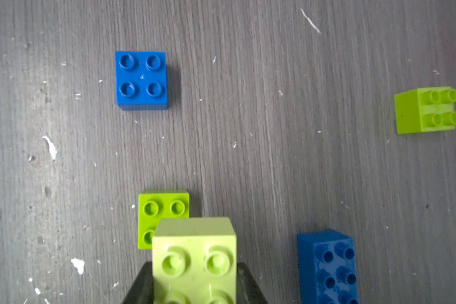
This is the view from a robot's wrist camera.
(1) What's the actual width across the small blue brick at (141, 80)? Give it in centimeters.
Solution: 3.1 cm
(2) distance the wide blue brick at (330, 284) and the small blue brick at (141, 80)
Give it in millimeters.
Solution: 178 mm
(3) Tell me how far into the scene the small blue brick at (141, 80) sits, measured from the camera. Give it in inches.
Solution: 5.5 in
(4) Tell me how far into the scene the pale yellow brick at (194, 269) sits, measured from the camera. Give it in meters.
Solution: 0.082 m
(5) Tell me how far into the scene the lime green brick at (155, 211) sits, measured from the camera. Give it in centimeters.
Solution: 13.7 cm
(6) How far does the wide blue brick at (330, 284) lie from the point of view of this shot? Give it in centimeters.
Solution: 15.1 cm
